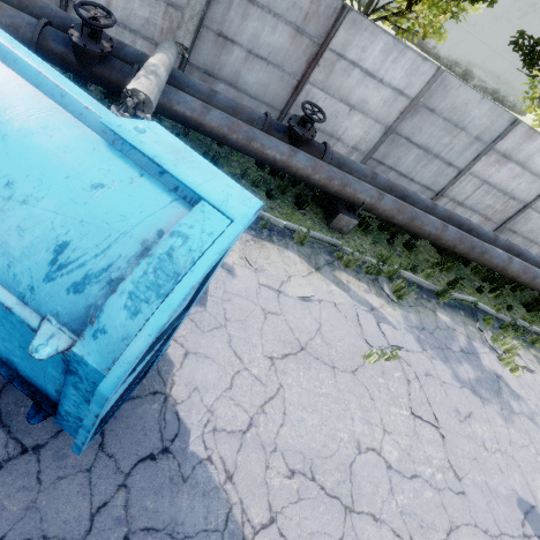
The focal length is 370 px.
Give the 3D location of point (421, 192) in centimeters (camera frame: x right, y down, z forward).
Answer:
(484, -255, 1204)

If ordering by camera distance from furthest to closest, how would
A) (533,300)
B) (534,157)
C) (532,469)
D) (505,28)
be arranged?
1. (505,28)
2. (533,300)
3. (534,157)
4. (532,469)

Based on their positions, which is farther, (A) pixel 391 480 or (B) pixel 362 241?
(B) pixel 362 241

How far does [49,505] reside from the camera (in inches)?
133

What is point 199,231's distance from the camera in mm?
2438

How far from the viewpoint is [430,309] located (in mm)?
9045

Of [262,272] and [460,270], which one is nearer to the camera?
[262,272]

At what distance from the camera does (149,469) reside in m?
3.97

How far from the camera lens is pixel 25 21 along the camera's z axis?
5679 millimetres

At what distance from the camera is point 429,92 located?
31.8 ft

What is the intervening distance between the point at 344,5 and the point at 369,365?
7.82 m

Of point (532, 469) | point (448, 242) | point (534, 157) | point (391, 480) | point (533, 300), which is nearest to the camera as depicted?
point (391, 480)

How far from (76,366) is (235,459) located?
2848 millimetres

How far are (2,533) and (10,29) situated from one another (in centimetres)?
702

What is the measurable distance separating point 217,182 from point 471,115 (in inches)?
401

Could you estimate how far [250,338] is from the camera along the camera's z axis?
5726 mm

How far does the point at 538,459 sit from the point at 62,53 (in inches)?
448

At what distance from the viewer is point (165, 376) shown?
4653 mm

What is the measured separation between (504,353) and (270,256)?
649 centimetres

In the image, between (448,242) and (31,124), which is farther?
(448,242)

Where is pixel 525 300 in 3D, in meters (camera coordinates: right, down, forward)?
(7.83, 0.88, 12.00)

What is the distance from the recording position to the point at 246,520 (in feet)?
13.7

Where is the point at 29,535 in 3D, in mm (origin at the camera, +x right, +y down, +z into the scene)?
(-2057, 2253, 3189)
